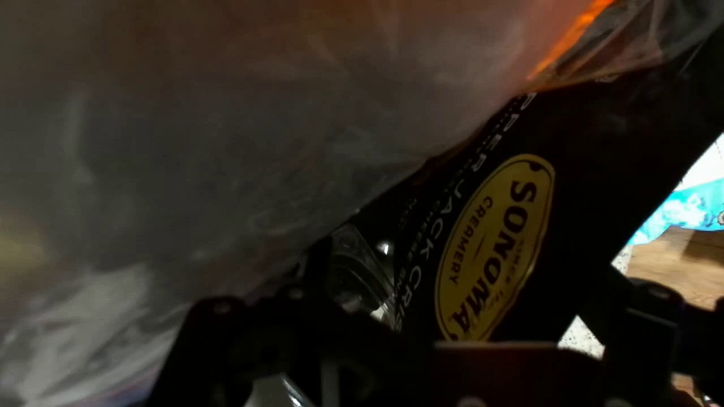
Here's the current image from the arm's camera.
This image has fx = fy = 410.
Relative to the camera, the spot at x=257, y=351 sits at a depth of 0.1 meters.
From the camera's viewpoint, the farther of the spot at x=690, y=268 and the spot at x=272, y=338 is the spot at x=690, y=268.
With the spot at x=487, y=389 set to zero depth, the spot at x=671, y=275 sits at 1.3 meters.
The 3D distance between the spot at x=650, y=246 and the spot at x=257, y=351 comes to 1.5 meters.
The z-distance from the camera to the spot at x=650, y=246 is 1.3 meters.
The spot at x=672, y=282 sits 1.4 meters from the camera.
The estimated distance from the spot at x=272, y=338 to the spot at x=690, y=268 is 1.6 meters.
